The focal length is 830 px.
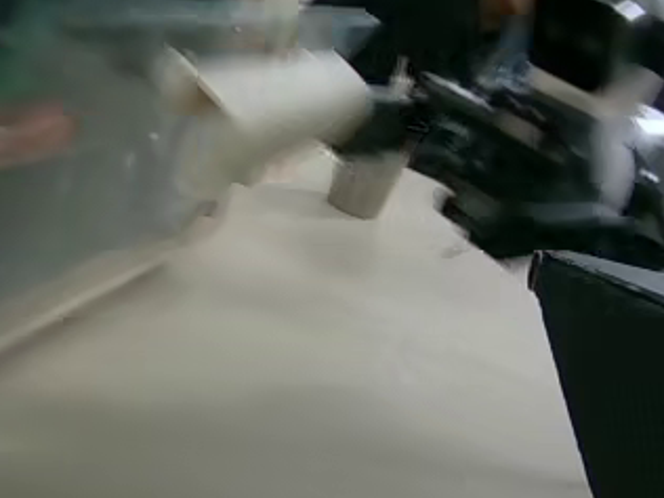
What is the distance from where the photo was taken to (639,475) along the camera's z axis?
0.08 meters

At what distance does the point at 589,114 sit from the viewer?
1.106 feet

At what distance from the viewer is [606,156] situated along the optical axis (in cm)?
34.7

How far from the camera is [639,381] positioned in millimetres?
85

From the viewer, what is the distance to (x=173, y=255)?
454 mm

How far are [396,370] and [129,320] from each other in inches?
5.52

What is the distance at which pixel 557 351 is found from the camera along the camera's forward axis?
0.10 m

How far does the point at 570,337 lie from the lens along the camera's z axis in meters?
0.10

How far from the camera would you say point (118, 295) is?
396 mm

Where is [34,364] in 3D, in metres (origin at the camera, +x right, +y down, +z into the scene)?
(-0.121, 0.048, 0.328)

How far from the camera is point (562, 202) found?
34.2 cm

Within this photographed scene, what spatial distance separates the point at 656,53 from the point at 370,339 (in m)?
0.21

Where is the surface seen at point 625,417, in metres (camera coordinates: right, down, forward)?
(0.028, 0.016, 0.087)

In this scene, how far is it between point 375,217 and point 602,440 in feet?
1.85

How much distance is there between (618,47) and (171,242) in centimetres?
22.2

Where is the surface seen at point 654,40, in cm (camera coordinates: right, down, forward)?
(11.6, -7.6, 31.9)
